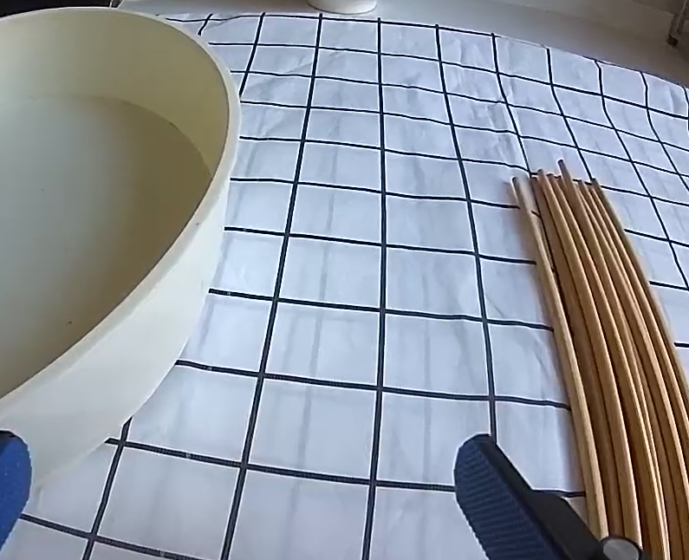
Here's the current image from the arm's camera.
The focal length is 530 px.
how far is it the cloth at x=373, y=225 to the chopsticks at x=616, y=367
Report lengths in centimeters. Roughly 13.8 cm in a straight line.
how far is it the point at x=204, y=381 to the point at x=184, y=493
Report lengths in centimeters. Roughly 4.7 cm in a straight line.
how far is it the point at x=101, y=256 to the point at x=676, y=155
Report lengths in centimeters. Roughly 41.4 cm in a straight line.
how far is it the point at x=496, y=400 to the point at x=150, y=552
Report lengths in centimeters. Roughly 14.5 cm in a straight line.
